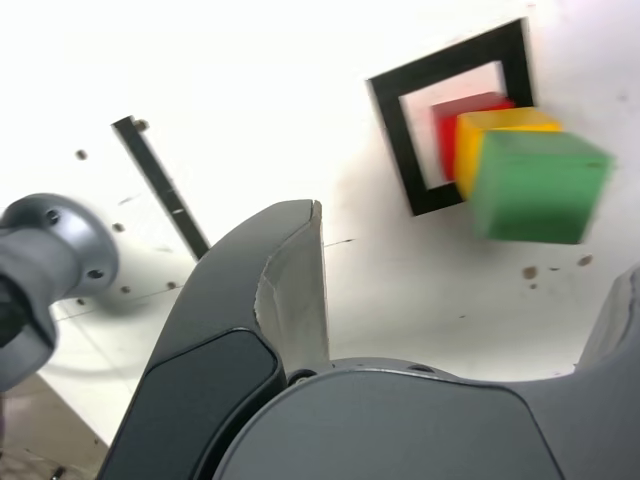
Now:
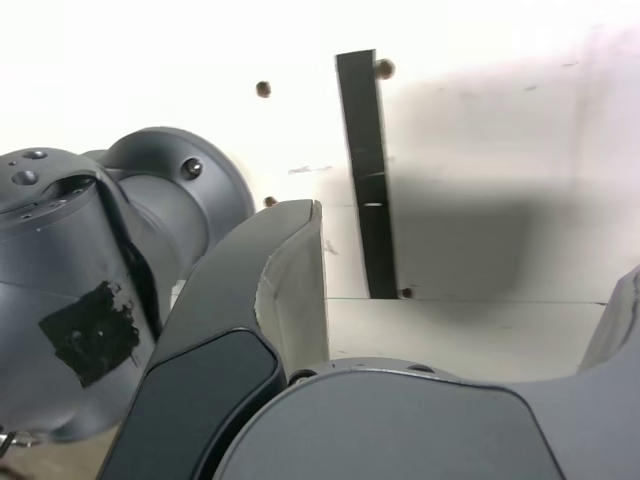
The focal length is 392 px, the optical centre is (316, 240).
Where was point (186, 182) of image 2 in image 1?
[51, 226]
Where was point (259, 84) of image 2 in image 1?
[77, 152]
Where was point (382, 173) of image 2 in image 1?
[171, 190]
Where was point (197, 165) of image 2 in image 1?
[56, 214]
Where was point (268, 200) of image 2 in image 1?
[116, 226]
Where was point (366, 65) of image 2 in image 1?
[130, 125]
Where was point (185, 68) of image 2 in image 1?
[30, 153]
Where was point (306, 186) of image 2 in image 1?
[135, 210]
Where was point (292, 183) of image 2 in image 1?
[124, 210]
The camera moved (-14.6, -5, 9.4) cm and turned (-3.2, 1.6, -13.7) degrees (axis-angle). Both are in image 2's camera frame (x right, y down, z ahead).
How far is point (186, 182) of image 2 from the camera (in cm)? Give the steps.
In image 1: (51, 226)
Lens distortion: small
Corrected for the turn = (51, 226) rotated by (3.2, -1.6, 13.7) degrees = (46, 138)
Shift in x = 46 - 186 = -140 px
Pixels from centre = 46 - 316 = -270 px
Depth = (focal length * move right - pixels from centre * move ahead) / shift = (392 * (-14.6) - (-270) * 9.4) / (-140) = (-5723.2 - (-2538)) / (-140) = -3185.2 / (-140) = 22.8 cm
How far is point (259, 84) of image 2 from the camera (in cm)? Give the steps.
In image 1: (77, 152)
Lens distortion: small
Corrected for the turn = (77, 152) rotated by (3.2, -1.6, 13.7) degrees = (89, 69)
Shift in x = 89 - 259 = -170 px
Pixels from centre = 89 - 316 = -227 px
Depth = (focal length * move right - pixels from centre * move ahead) / shift = (392 * (-14.6) - (-227) * 9.4) / (-170) = (-5723.2 - (-2133.8)) / (-170) = -3589.4 / (-170) = 21.1 cm
